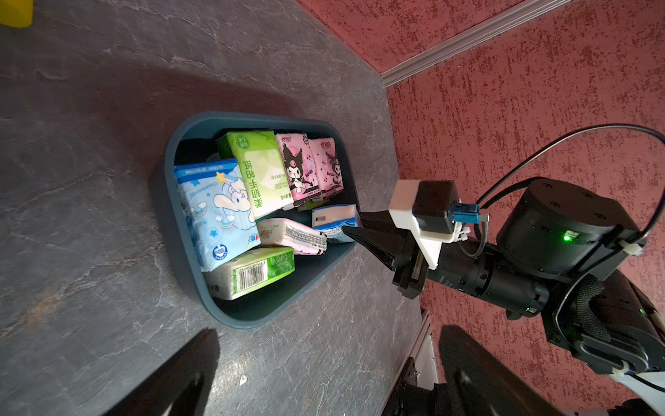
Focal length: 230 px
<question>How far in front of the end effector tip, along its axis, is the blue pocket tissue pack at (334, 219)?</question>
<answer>Approx. 17.4 cm</answer>
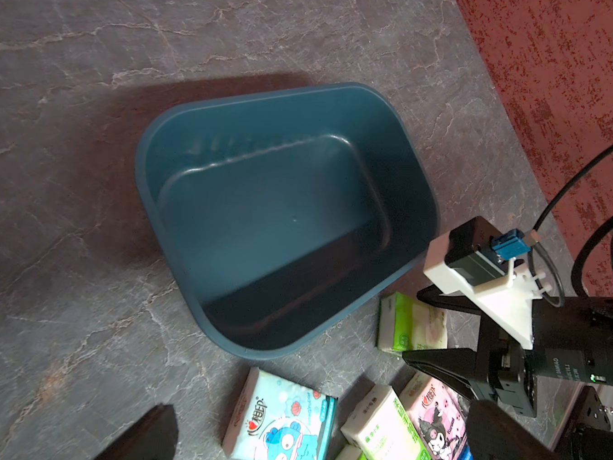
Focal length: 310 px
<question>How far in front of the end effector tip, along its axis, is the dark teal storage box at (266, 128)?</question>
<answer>Approx. 21.9 cm</answer>
